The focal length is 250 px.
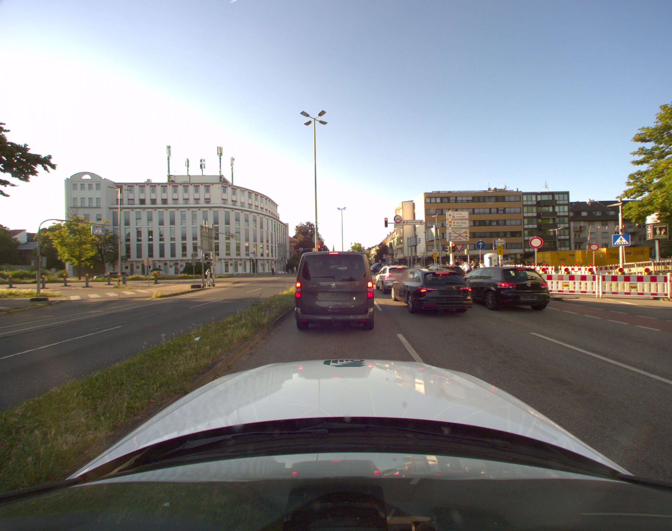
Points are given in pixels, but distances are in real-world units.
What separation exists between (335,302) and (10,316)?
50.0 feet

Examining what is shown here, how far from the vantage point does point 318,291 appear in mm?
5634

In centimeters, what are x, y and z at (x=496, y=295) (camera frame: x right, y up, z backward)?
(510, -103, -826)

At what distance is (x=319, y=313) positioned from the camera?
5.61 m

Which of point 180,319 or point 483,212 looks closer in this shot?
point 180,319

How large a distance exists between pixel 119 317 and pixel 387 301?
32.1 feet

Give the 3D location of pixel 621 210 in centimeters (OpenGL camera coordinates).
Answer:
(2014, 376, -1801)

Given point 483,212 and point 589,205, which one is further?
point 589,205

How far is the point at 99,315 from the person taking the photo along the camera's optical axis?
940cm

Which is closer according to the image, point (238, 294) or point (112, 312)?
point (112, 312)

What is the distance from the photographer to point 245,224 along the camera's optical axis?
2470 inches

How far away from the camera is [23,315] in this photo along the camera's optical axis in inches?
438

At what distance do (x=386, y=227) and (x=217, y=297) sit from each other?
14461mm

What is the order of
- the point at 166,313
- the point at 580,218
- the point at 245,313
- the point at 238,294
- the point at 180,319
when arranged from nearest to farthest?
the point at 245,313 < the point at 180,319 < the point at 166,313 < the point at 238,294 < the point at 580,218

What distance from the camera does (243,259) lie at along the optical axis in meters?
61.1

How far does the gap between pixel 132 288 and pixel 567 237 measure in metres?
83.2

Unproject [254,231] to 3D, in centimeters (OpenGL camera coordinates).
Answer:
(-2188, 812, -6424)

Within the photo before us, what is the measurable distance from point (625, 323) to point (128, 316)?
1489cm

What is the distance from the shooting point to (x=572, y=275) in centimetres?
1154

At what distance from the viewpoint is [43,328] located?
7529 millimetres

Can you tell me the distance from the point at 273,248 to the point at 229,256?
1482 cm

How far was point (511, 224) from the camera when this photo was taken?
5970 cm

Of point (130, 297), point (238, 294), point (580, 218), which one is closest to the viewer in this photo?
point (238, 294)
